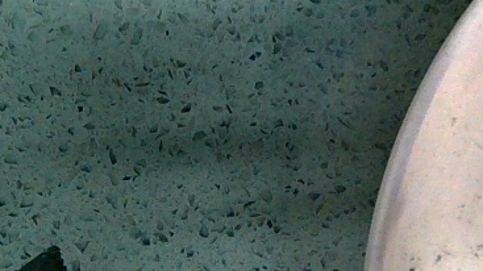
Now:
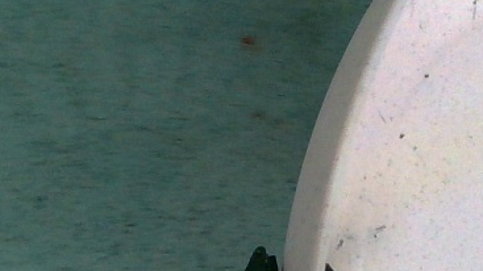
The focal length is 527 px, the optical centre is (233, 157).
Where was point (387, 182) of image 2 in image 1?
moved
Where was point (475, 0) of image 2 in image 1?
moved
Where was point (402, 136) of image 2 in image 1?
moved
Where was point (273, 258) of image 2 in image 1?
on the gripper
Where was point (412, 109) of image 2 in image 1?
moved
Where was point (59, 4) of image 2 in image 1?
out of view
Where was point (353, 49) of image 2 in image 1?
moved
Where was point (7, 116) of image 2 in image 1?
out of view
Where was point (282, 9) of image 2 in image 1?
out of view
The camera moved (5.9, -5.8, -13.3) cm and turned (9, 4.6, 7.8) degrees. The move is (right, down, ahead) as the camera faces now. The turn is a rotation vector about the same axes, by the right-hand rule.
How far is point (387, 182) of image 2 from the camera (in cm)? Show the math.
Match in image 1: it moved, so can't triangulate
Estimated depth ≈ 11.7 cm
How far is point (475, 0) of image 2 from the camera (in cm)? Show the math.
Match in image 1: it moved, so can't triangulate
Estimated depth ≈ 12.8 cm
